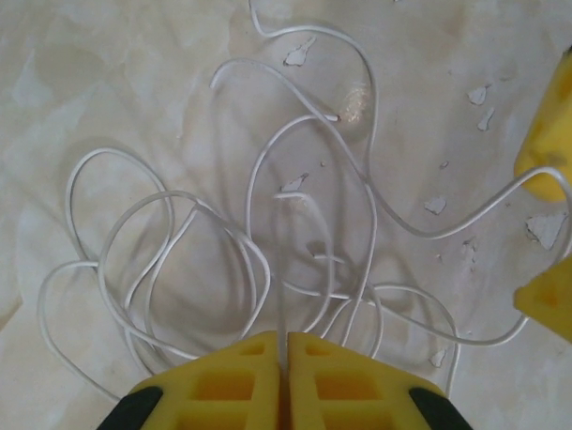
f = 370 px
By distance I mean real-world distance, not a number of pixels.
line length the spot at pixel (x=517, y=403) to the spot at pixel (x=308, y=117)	12.8 cm
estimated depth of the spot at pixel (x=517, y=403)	13.1 cm
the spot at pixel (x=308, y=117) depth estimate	14.1 cm
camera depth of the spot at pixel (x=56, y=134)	13.6 cm
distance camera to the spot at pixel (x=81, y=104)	13.8 cm
